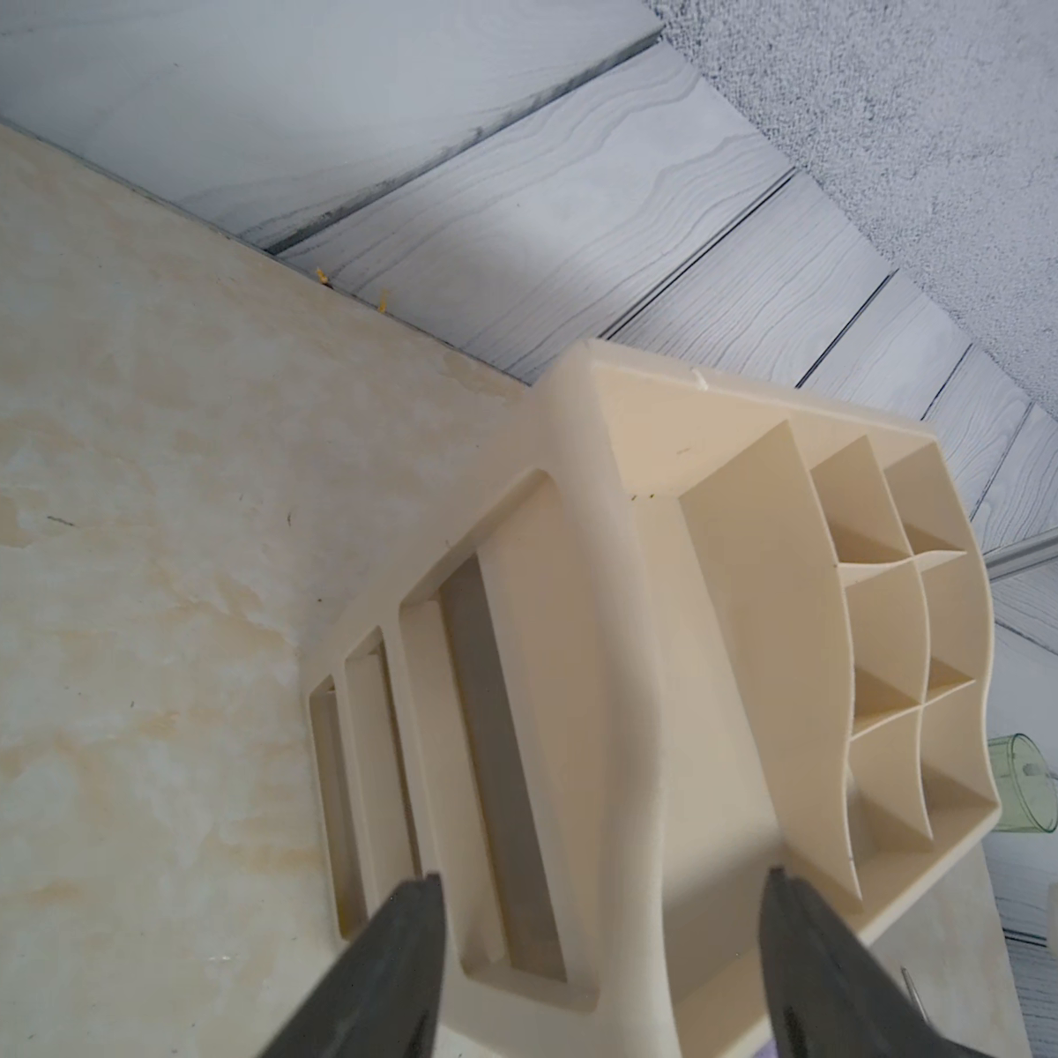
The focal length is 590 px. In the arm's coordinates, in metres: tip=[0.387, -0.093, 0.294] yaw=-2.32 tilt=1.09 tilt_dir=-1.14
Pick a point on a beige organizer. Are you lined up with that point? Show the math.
Beige organizer: pixel (651, 677)
Where the gripper would land if lowered straight down: (255, 898)
Gap right in the image: about 0.015 m
Gap up in the image: about 0.037 m
Image right, in the arm's axes = (cos(yaw), sin(yaw)) = (cos(-2.32), sin(-2.32)) = (-0.681, -0.732)
Image up, in the arm's axes = (-sin(yaw), cos(yaw)) = (0.732, -0.681)
Move = gap right * image right + gap up * image up = 0.015 * (-0.681, -0.732) + 0.037 * (0.732, -0.681) = (0.017, -0.036) m
Goal = tip + move = (0.387, -0.093) + (0.017, -0.036) = (0.404, -0.129) m
Length of the move = sqrt(0.017^2 + (-0.036)^2) = 0.040 m
Lined up (within 0.02 m)? 0.040 >= 0.02, so no
